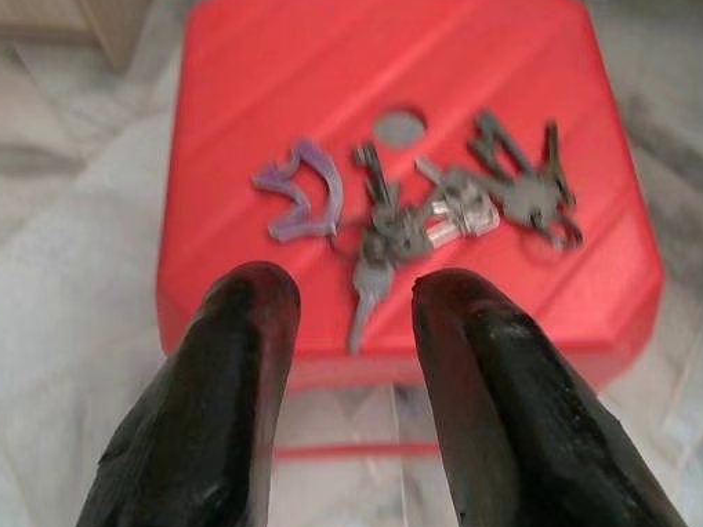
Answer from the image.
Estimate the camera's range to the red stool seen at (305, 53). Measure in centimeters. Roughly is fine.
The red stool seen at (305, 53) appears at a camera distance of 33 cm.
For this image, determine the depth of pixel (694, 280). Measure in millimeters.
From where the picture was taken, pixel (694, 280) is about 784 mm away.
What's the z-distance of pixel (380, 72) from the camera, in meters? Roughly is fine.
Pixel (380, 72) appears at a camera distance of 0.33 m.
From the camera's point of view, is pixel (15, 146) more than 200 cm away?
No.
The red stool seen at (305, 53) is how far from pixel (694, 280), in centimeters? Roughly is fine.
Pixel (694, 280) and the red stool seen at (305, 53) sit about 69 cm from each other.
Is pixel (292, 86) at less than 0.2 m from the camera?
No.
